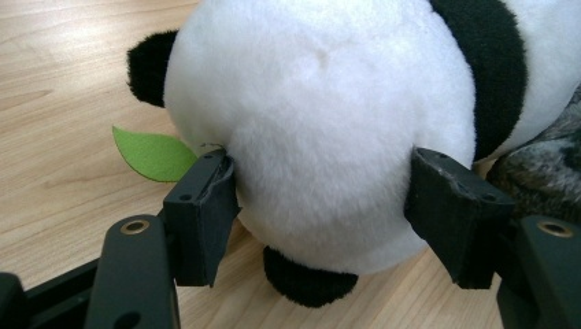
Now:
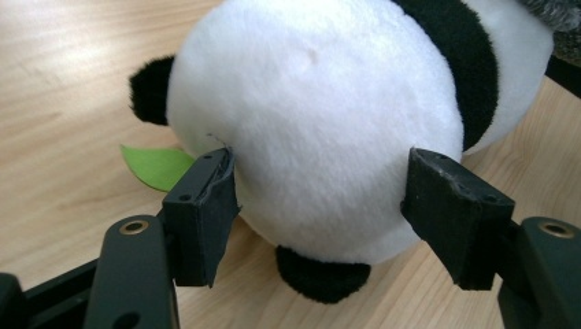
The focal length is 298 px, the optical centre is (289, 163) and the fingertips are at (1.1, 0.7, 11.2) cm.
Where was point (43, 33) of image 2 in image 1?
[38, 10]
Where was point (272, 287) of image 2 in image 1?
[260, 277]
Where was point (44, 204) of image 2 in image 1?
[28, 182]
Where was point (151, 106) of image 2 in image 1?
[148, 86]
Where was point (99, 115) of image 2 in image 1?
[91, 94]
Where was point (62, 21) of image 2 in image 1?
out of view
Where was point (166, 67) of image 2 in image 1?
[168, 45]
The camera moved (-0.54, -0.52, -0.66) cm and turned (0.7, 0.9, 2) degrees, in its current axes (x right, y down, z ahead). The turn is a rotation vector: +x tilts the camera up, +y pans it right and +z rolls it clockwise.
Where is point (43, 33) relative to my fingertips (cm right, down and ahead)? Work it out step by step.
Match in image 1: (38, 10)
Lens distortion: small
Corrected for the turn = (38, 10) rotated by (-0.7, -0.9, -2) degrees = (26, 22)
Shift in x = 26 - 43 = -17 px
Pixels from centre = 26 - 289 = -263 px
Depth = (focal length * move right - pixels from centre * move ahead) / shift = (298 * (-0.54) - (-263) * (-0.66)) / (-17) = (-160.92 - 173.58) / (-17) = -334.5 / (-17) = 19.7 cm
Right of the camera ~ -16.4 cm
Down from the camera ~ -8.7 cm
From the fingertips = (right, down, depth) - fingertips = (-16.4, -8.7, 19.7) - (1.1, 0.7, 11.2) = (-17.5, -9.4, 8.5) cm
If I closed now, would that point be between the fingertips? no
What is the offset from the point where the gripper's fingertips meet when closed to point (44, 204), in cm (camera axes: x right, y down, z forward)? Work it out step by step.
Match in image 1: (28, 182)
Lens distortion: small
Corrected for the turn = (28, 182) rotated by (-0.7, -0.9, -2) degrees = (20, 195)
Shift in x = 20 - 44 = -24 px
Pixels from centre = 20 - 289 = -269 px
Depth = (focal length * move right - pixels from centre * move ahead) / shift = (298 * (-0.54) - (-269) * (-0.66)) / (-24) = (-160.92 - 177.54) / (-24) = -338.46 / (-24) = 14.1 cm
Right of the camera = (x - centre x) * depth / focal length = (44 - 289) * 14.1 / 298 = -11.6 cm
Down from the camera = (y - centre y) * depth / focal length = (204 - 163) * 14.1 / 298 = 1.9 cm
From the fingertips = (right, down, depth) - fingertips = (-11.6, 1.9, 14.1) - (1.1, 0.7, 11.2) = (-12.7, 1.2, 2.9) cm
If I closed now, would that point be between the fingertips? no
